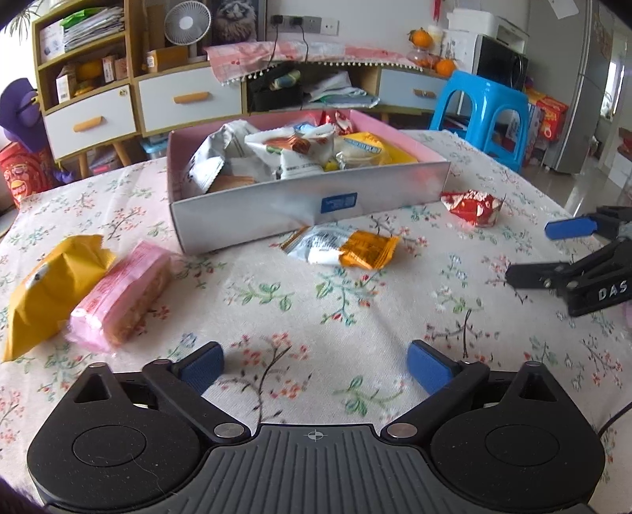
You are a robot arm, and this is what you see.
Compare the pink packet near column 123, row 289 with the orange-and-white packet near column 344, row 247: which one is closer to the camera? the pink packet
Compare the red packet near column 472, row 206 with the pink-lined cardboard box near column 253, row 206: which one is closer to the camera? the pink-lined cardboard box
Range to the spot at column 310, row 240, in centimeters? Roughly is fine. 20 centimeters
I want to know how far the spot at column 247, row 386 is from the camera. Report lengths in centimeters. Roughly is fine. 14 centimeters
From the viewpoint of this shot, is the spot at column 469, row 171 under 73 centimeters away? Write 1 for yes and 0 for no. 1
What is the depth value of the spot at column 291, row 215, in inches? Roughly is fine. 9 inches
